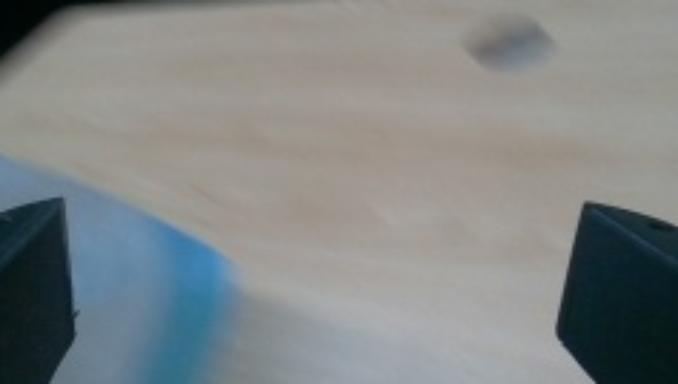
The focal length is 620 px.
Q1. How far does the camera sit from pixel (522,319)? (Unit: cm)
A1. About 27.9 cm

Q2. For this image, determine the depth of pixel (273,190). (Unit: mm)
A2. About 390 mm

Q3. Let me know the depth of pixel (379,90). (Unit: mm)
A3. About 434 mm

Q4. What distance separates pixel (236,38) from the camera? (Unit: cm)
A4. About 56.0 cm

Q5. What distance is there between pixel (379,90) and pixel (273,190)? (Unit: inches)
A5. About 4.2 in

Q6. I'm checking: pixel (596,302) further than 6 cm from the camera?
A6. Yes

